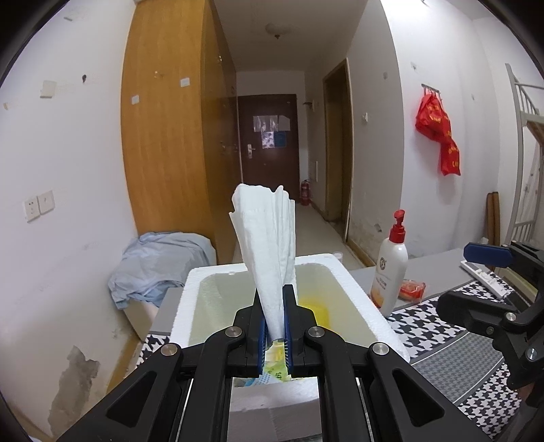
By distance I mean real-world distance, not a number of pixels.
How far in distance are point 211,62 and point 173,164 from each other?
895 millimetres

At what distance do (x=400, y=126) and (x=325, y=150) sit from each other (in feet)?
5.37

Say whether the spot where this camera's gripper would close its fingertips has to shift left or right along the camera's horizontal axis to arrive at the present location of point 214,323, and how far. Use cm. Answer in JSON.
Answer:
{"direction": "left", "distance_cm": 6.7}

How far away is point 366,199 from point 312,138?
1911mm

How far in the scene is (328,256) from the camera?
253mm

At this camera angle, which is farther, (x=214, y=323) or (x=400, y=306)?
(x=400, y=306)

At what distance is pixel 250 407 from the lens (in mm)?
92

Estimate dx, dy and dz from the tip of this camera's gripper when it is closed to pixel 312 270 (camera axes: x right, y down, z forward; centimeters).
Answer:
(4.6, 0.6, 11.1)

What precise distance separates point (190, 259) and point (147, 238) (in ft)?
1.47

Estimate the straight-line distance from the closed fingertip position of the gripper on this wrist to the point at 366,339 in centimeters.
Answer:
9.5

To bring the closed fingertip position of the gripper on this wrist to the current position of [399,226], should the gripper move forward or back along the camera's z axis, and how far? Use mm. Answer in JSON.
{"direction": "forward", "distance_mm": 168}

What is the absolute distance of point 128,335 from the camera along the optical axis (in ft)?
3.19

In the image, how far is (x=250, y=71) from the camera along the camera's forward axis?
2860mm

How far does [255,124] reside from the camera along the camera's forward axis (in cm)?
327.3

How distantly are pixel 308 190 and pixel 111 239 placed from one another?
3.20m

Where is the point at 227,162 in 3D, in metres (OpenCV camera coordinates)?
(-0.475, -0.757, 2.023)

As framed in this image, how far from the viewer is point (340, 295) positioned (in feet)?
0.66

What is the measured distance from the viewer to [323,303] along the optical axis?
24.0 cm

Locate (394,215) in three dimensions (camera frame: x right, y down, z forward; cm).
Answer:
(18.9, -3.2, 28.6)

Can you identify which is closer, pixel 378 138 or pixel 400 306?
pixel 400 306

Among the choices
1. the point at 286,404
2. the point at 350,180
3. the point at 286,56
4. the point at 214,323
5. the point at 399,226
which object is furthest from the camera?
the point at 286,56

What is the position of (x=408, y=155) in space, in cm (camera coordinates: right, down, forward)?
(89.5, -53.3, 110.0)

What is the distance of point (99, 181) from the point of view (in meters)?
0.85

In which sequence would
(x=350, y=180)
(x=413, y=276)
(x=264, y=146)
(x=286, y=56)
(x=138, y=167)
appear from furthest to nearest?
(x=264, y=146) > (x=286, y=56) > (x=350, y=180) > (x=138, y=167) > (x=413, y=276)

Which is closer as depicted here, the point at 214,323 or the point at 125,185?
the point at 214,323

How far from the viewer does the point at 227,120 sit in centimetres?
212.4

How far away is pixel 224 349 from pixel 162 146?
1.35m
